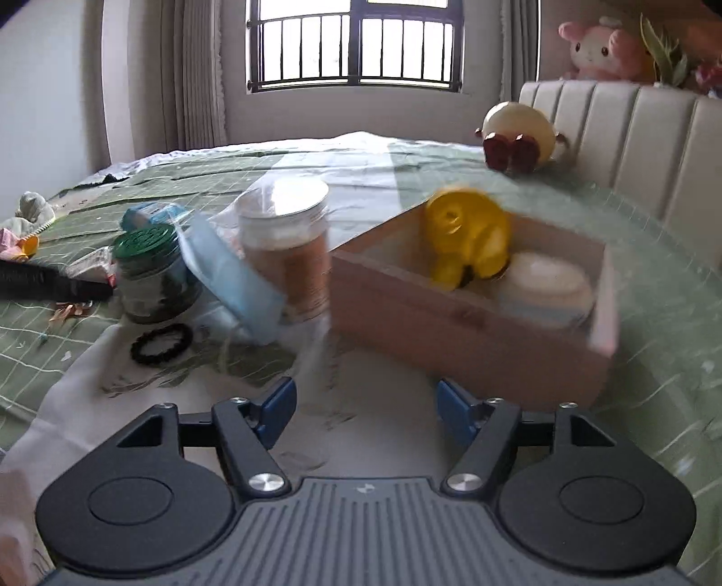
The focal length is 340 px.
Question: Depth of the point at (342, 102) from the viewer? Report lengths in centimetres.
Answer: Roughly 187.1 centimetres

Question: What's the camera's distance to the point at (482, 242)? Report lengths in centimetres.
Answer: Roughly 28.7 centimetres

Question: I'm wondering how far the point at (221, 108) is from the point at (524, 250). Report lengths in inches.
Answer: Roughly 88.7 inches

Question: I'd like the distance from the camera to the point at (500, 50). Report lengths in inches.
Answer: Roughly 60.4 inches

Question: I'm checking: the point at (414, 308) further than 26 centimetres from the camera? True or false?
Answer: False

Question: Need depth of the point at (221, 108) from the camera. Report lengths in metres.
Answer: Roughly 1.816 metres

